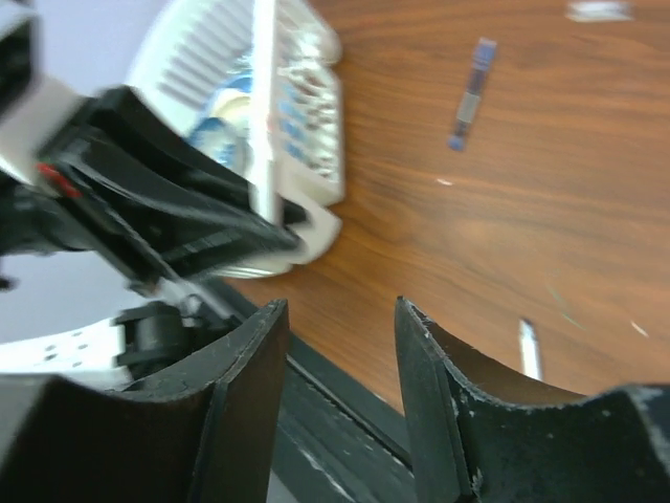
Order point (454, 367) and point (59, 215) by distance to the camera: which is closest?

point (454, 367)

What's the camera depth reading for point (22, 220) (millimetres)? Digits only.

228

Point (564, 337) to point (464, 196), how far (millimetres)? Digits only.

159

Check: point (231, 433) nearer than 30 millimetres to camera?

No.

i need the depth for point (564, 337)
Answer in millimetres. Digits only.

325

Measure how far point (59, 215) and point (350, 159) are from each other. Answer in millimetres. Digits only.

363

